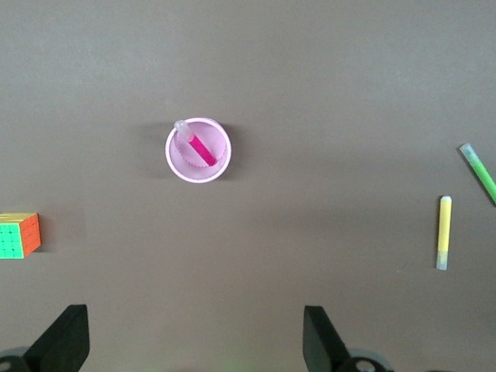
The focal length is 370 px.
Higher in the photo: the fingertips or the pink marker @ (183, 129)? In the photo, the pink marker @ (183, 129) appears higher than the fingertips.
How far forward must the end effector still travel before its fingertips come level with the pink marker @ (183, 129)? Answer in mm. Something like 340 millimetres.
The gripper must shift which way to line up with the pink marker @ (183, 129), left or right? Confirmed: left.
